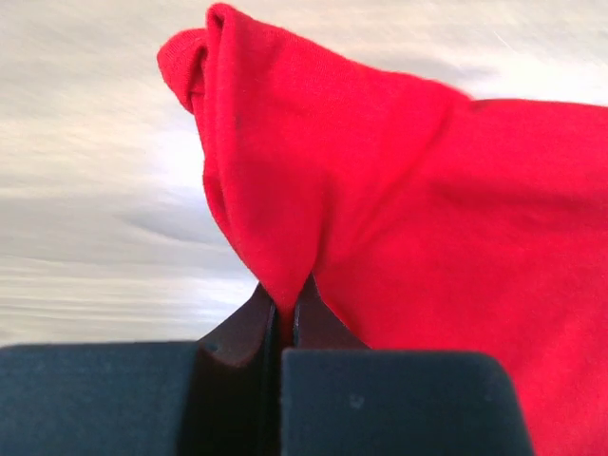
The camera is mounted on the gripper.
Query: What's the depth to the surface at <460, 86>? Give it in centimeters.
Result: 16.5 cm
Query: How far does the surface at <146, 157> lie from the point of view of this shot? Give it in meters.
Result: 0.191 m
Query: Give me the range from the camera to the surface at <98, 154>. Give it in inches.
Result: 7.7 in
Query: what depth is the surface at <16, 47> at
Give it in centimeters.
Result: 19.5 cm
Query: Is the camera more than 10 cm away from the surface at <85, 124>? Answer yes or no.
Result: yes
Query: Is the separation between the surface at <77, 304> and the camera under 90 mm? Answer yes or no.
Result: no
